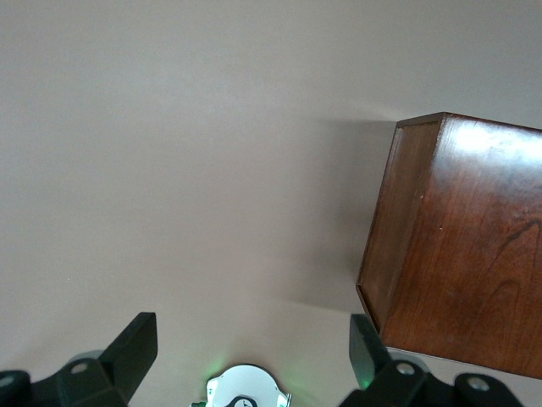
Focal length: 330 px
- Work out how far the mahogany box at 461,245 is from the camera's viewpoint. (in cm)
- Depth: 45.2 centimetres.
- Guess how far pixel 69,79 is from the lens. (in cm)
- The depth is 66.1 centimetres.
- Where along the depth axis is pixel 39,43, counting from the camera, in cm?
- 65.2 centimetres, roughly.
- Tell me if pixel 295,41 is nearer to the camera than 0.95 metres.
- Yes
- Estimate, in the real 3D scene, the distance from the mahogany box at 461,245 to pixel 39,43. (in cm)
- Roughly 84.7 centimetres in a straight line.
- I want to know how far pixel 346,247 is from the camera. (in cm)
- Maybe 68.4 centimetres.
